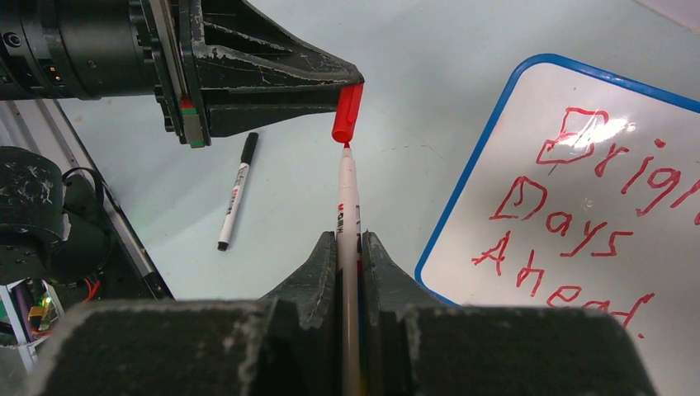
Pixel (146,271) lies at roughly 0.350 m from the camera.
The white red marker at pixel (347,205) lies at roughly 0.140 m from the camera.
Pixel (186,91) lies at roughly 0.171 m from the camera.
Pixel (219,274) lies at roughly 0.347 m from the camera.
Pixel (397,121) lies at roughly 0.421 m from the camera.
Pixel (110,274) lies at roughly 0.342 m from the camera.
